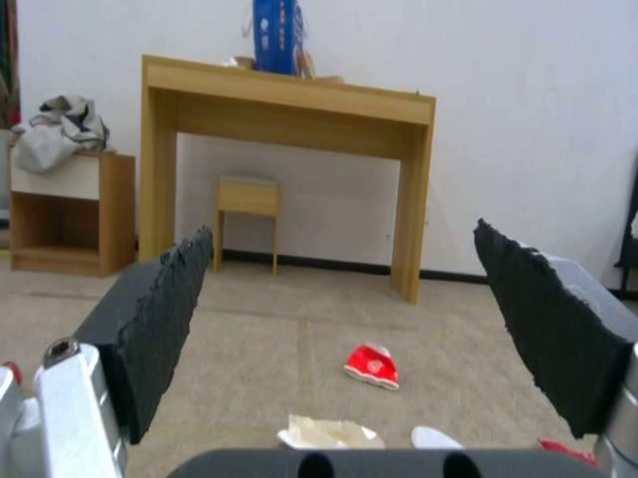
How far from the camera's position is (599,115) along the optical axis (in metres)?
2.04

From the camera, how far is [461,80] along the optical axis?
1.98m

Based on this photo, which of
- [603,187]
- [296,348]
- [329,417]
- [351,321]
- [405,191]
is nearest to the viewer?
[329,417]

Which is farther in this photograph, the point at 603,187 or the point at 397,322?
the point at 603,187

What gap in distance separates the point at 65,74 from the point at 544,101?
2902mm

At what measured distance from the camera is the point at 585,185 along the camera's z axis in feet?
6.86

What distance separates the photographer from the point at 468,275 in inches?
83.25

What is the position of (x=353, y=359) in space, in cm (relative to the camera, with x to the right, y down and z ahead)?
(10.1, 28.1, 100.4)

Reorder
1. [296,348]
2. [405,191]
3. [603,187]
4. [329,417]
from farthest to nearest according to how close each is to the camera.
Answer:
[603,187] → [405,191] → [296,348] → [329,417]

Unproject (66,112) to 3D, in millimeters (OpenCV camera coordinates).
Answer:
(-1153, -433, 1451)

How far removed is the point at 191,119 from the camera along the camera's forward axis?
1.82 m

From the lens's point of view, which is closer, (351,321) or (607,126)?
(351,321)

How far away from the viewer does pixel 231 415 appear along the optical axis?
0.77 metres

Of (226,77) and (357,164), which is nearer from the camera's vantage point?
(226,77)

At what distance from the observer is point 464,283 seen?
2.08m

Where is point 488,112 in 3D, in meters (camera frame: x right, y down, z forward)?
(1.049, -0.596, 2.009)

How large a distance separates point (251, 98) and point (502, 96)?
1.54m

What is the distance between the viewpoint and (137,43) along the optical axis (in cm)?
186.7

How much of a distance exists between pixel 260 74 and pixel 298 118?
1.187 ft

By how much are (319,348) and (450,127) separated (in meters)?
1.45

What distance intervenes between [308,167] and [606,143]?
1.92m

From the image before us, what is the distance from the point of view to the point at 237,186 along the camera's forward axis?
1.73m

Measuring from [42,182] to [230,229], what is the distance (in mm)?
902
